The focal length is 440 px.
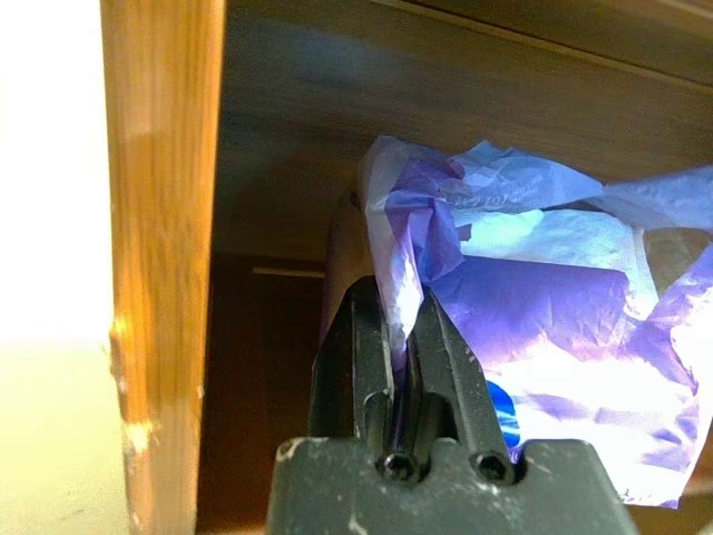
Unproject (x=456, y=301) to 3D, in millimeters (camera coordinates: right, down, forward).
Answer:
(26, 9, 114)

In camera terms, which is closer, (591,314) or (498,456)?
(498,456)

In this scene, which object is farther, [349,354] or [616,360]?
[616,360]

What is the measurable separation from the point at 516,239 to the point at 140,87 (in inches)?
3.88

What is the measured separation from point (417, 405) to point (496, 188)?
6.7 cm

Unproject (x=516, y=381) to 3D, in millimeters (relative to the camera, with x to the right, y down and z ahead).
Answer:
(42, 30, 113)

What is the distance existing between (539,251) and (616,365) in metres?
0.036

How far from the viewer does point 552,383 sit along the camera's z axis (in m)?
0.114

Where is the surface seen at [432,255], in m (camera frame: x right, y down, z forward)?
(0.017, -0.003, 0.097)

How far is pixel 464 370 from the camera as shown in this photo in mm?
74

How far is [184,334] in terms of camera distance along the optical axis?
0.067 meters

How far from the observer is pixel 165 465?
8.0 cm

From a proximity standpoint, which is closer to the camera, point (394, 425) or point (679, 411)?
point (394, 425)

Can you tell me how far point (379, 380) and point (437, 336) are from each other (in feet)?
0.048

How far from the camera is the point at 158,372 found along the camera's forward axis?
68 millimetres

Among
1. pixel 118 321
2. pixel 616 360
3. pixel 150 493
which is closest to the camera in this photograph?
pixel 118 321

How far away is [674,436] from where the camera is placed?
0.127 m

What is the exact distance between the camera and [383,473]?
6.1 cm

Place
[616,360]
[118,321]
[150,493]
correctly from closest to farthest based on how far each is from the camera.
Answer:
[118,321] → [150,493] → [616,360]

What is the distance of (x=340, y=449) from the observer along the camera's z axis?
0.198ft

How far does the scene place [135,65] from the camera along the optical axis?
5.5 centimetres

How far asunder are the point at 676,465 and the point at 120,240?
0.512 ft
